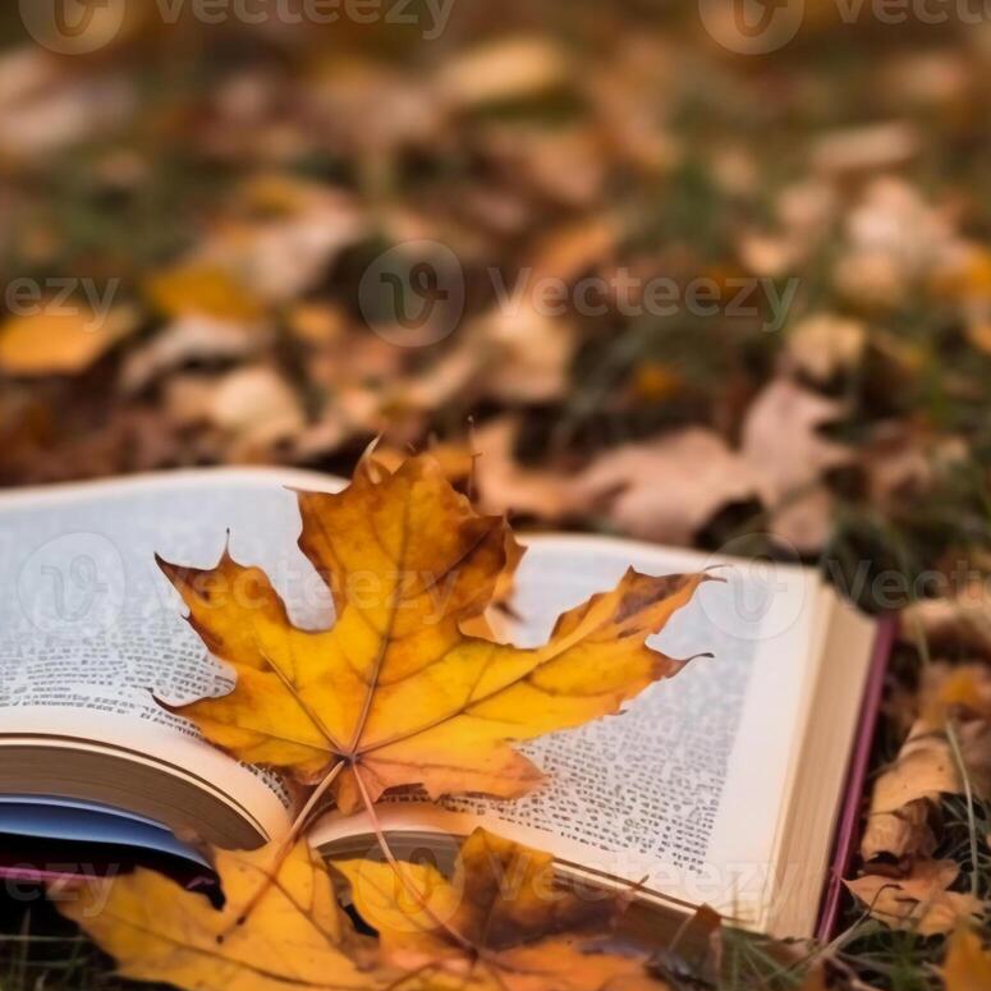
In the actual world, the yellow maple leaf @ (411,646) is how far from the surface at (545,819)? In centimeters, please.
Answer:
5.0 cm.
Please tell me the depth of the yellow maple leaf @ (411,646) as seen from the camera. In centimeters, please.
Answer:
56.8 cm.
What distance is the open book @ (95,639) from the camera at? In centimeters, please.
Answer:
59.6 cm.
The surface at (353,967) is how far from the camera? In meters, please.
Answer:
0.534 m.
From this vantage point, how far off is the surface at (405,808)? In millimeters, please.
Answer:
567 mm.
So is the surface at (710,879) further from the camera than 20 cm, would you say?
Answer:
Yep.
